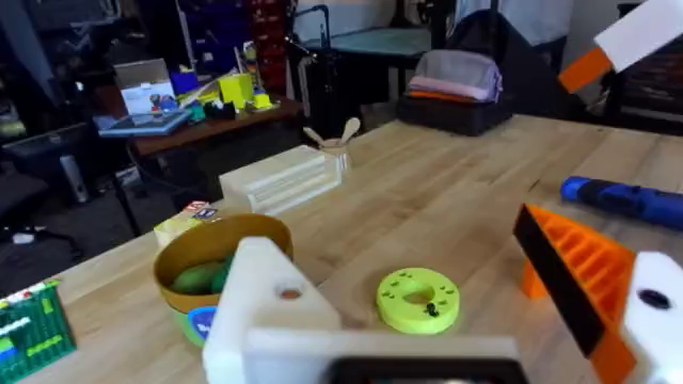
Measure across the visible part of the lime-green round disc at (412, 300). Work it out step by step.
True size ≈ 8.7 cm
Opposite edges: (377, 300), (459, 300)
Size in pixels = 459 - 377 = 82 px
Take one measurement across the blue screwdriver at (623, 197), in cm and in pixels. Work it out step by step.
True size ≈ 4.0 cm
Opposite edges: (620, 213), (626, 185)
Size in pixels = √((626 - 620)² + (213 - 185)²) = 29 px
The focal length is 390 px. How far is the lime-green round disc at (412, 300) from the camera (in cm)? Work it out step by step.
Depth = focal length × true size / size in pixels = 390 × 8.7 / 82 = 41.4 cm
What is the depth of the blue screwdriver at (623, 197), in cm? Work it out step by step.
Depth = focal length × true size / size in pixels = 390 × 4.0 / 29 = 53.8 cm
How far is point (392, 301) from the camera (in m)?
0.423
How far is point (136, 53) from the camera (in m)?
3.223
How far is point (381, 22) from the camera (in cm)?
293.5
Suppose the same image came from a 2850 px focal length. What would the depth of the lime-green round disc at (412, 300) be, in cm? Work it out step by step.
Depth = focal length × true size / size in pixels = 2850 × 8.7 / 82 = 302.4 cm
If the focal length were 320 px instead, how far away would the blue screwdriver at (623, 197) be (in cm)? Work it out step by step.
Depth = focal length × true size / size in pixels = 320 × 4.0 / 29 = 44.1 cm
